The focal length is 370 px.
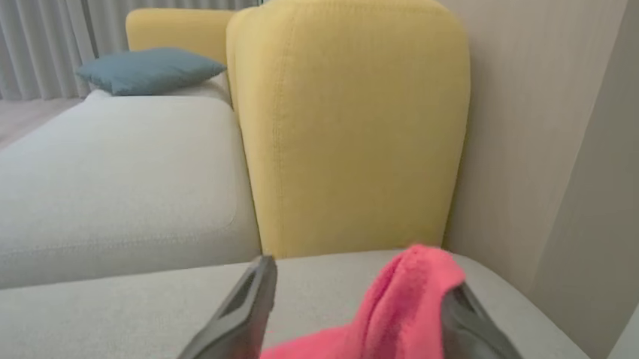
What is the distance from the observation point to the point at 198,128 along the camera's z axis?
107.3cm

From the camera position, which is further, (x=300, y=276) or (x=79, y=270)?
(x=79, y=270)

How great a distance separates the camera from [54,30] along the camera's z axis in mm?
3181

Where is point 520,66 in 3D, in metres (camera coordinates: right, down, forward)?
(0.257, -0.144, 0.480)

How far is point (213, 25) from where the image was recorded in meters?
2.615

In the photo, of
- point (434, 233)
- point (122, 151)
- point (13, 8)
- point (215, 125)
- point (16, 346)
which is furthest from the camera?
point (13, 8)

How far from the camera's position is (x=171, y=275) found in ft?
1.390

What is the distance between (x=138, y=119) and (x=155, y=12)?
1824 millimetres

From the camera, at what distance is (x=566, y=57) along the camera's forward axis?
410 mm

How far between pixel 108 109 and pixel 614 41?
1.282m

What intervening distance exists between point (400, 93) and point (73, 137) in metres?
0.815

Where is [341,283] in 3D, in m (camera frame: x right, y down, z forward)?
(0.024, 0.116, 0.402)

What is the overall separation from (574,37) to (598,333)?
1.460 ft

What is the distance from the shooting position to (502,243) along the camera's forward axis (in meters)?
0.509

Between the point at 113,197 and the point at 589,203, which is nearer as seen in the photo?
the point at 589,203

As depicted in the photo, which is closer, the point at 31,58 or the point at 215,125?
the point at 215,125

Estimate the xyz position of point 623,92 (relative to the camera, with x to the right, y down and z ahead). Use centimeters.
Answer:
(31.5, -9.2, 37.3)

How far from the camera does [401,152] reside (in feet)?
1.729

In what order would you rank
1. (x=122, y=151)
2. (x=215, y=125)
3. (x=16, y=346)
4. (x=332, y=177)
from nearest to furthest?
(x=16, y=346), (x=332, y=177), (x=122, y=151), (x=215, y=125)

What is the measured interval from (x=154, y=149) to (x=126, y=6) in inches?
117.33

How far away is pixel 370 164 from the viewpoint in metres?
0.523

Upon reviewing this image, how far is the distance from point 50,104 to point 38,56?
0.426 meters

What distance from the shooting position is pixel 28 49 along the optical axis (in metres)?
3.180
